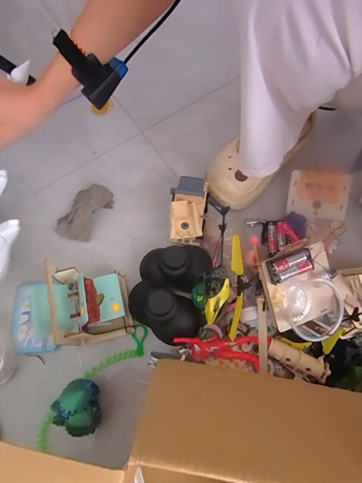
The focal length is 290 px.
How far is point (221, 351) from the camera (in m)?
0.40
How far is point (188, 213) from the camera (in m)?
0.45
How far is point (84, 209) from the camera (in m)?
0.49
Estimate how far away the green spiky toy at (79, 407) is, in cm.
40.1
